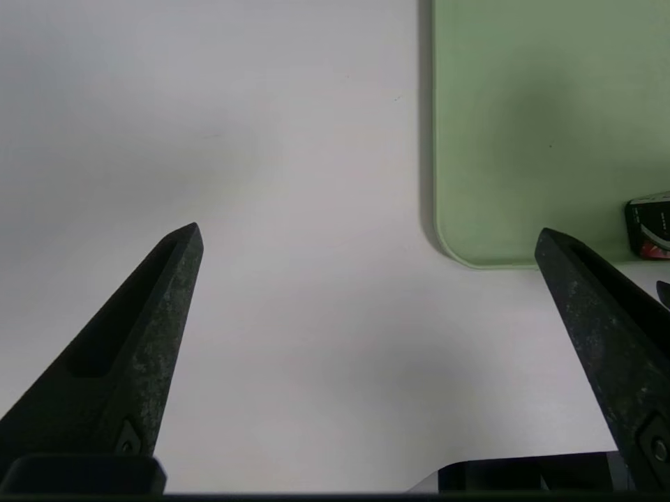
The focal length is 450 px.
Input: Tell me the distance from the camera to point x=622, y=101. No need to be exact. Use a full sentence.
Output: The distance from the camera to point x=622, y=101 comes out to 0.32 meters.
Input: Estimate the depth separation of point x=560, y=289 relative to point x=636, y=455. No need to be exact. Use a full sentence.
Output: In this image, point x=560, y=289 is behind point x=636, y=455 by roughly 0.03 meters.
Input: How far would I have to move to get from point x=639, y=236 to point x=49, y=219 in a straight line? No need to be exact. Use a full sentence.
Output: Taking depth into account, point x=639, y=236 and point x=49, y=219 are 0.40 meters apart.
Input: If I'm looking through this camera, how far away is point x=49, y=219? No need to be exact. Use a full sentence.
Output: The depth of point x=49, y=219 is 0.29 meters.
